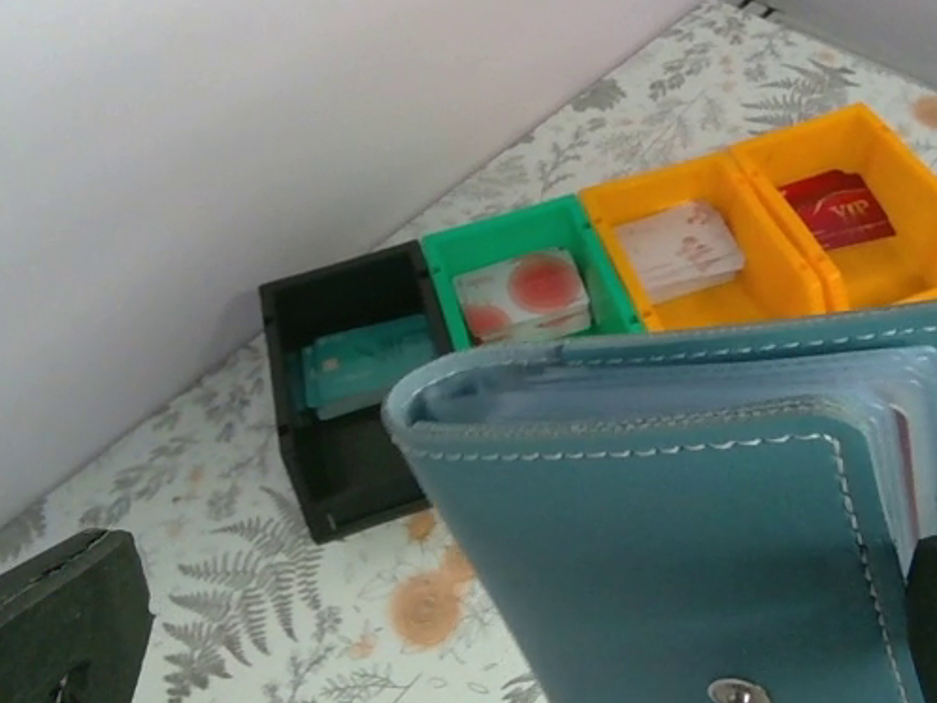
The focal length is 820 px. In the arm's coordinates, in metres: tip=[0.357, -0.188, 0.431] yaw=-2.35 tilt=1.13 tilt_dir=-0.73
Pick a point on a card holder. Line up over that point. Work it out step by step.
Card holder: at (672, 524)
Where the gripper would land: (542, 622)
Offset right in the picture ≈ 0.017 m
Offset up in the picture ≈ 0.006 m
Picture right, in the arm's axes = (cos(yaw), sin(yaw)) = (cos(-2.35), sin(-2.35)) = (-0.703, -0.711)
Picture up, in the arm's axes = (-sin(yaw), cos(yaw)) = (0.711, -0.703)
Move = offset right × picture right + offset up × picture up = 0.017 × (-0.703, -0.711) + 0.006 × (0.711, -0.703) = (-0.008, -0.016) m
Target = tip + move = (0.357, -0.188) + (-0.008, -0.016) = (0.349, -0.204) m
Length of the move = √((-0.008)² + (-0.016)²) = 0.018 m
Lined up to begin with (within 0.02 m)? 0.018 < 0.02, so yes
